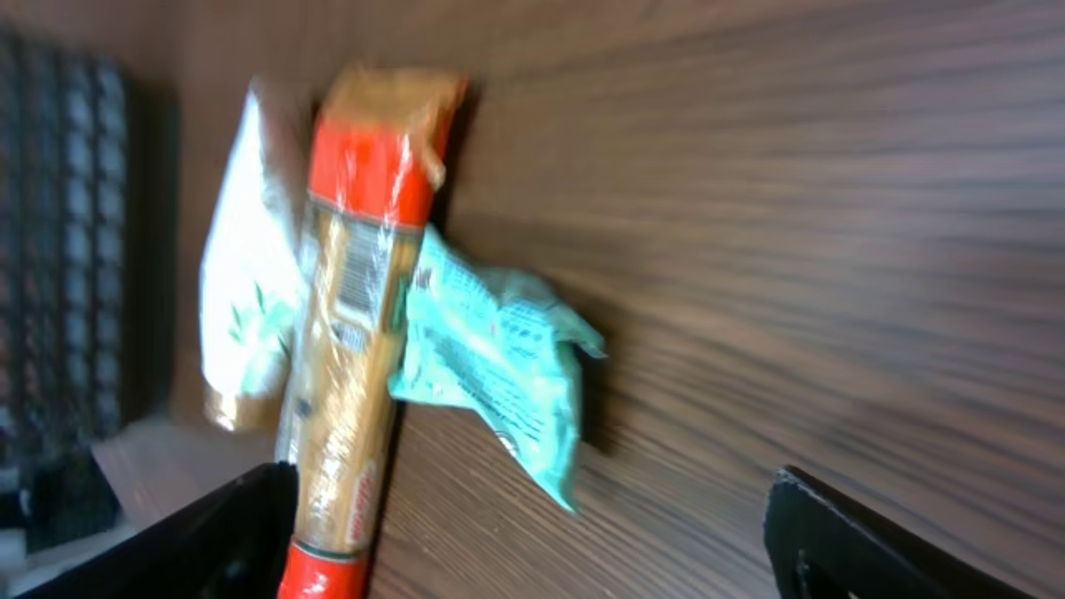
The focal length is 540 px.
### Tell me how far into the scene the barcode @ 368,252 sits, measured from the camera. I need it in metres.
0.257 metres

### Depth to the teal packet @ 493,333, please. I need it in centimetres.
20.0 centimetres

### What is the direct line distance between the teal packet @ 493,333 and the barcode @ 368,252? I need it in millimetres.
92 millimetres

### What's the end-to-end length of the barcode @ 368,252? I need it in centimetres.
4.5 centimetres

